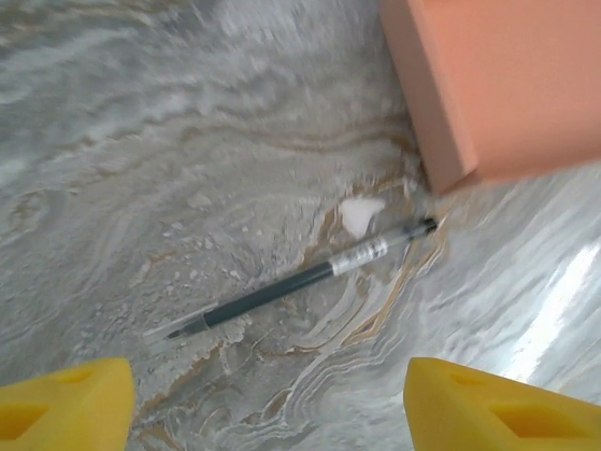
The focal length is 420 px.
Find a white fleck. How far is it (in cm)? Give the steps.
Location: (358, 211)
Edge pixels: (346, 228), (367, 198)
Size in pixels = √((367 − 346)² + (228 − 198)²) = 37 px
True size ≈ 1.8 cm
Depth = focal length × true size ÷ size in pixels = 420 × 1.8 ÷ 37 = 20.4 cm
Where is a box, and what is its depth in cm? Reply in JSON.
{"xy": [495, 44], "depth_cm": 20.9}
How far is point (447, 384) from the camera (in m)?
0.075
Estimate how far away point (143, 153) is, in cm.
20.8
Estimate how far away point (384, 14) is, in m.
0.207
